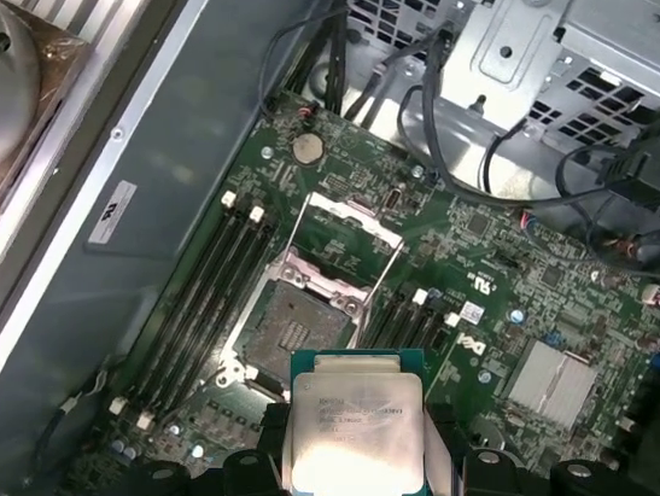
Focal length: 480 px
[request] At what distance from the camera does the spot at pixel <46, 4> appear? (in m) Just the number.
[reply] 0.353
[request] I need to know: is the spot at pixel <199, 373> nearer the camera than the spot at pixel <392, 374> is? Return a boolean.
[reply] false
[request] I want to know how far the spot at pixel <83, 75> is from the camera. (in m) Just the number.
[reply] 0.348
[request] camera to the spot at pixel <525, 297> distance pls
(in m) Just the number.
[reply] 0.313
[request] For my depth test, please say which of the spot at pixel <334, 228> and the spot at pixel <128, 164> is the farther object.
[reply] spot at pixel <334, 228>
